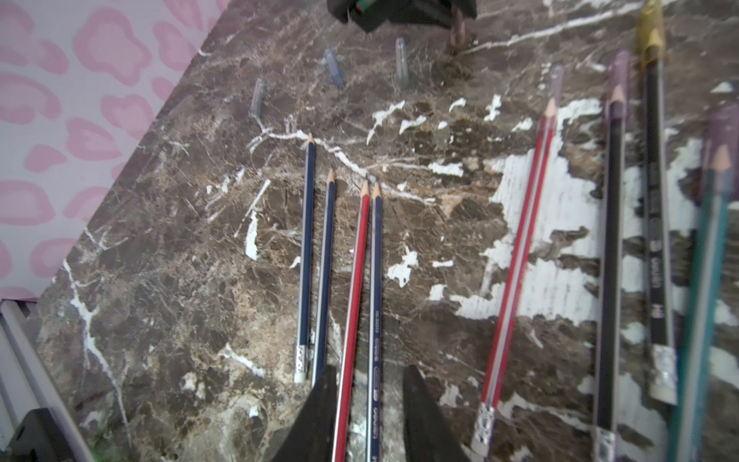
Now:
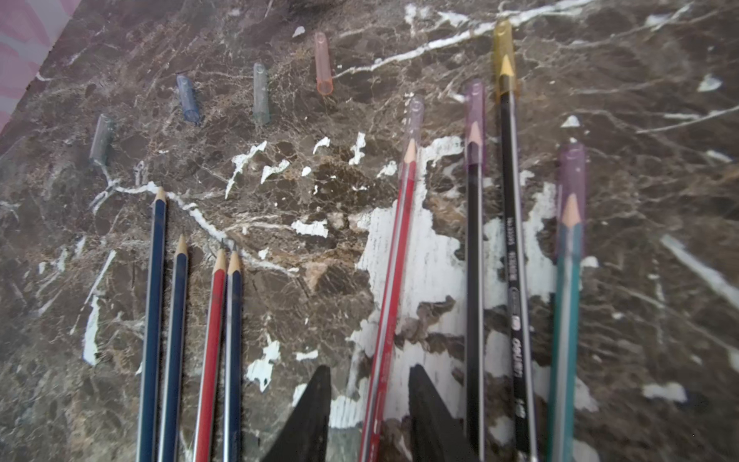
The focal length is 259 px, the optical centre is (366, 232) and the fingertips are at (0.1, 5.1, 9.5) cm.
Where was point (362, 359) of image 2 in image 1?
[495, 270]
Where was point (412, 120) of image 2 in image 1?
[550, 84]
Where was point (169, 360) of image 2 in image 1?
[323, 259]
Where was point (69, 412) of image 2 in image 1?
[235, 290]
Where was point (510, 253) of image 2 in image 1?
[652, 192]
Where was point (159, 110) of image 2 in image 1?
[305, 77]
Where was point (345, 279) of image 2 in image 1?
[479, 209]
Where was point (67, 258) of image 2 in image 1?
[229, 183]
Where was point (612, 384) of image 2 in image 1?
out of view
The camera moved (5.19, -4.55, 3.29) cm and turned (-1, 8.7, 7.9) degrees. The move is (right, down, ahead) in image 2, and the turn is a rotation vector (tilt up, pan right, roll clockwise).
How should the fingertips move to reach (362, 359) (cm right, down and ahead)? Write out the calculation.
In image 1: (495, 270)
Lens distortion: small
Corrected for the turn = (495, 270) rotated by (1, -8.7, -7.9) degrees = (452, 249)
Shift in y = 249 - 359 = -110 px
Pixels from centre = 249 - 232 = 17 px
Depth = (focal length · move down - pixels from centre · move ahead) / shift = (259 · (-4.55) - 17 · 3.29) / (-110) = (-1178.45 - 55.93) / (-110) = -1234.38 / (-110) = 11.2 cm
Right of the camera ≈ -0.2 cm
Down from the camera ≈ 5.2 cm
From the fingertips = (right, down, depth) - fingertips = (-0.2, 5.2, 11.2) - (0.1, 5.1, 9.5) = (-0.3, 0.1, 1.7) cm
Between the fingers? no
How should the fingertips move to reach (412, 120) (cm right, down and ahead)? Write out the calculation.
In image 1: (550, 84)
Lens distortion: small
Corrected for the turn = (550, 84) rotated by (1, -8.7, -7.9) degrees = (478, 71)
Shift in x = 478 - 412 = 66 px
Pixels from centre = 478 - 366 = 112 px
Depth = (focal length · move right - pixels from centre · move ahead) / shift = (259 · 5.19 - 112 · 3.29) / 66 = (1344.21 - 368.48) / 66 = 975.73 / 66 = 14.8 cm
Right of the camera ≈ 2.6 cm
Down from the camera ≈ -5.9 cm
From the fingertips = (right, down, depth) - fingertips = (2.6, -5.9, 14.8) - (0.1, 5.1, 9.5) = (2.5, -11.0, 5.3) cm
Between the fingers? no
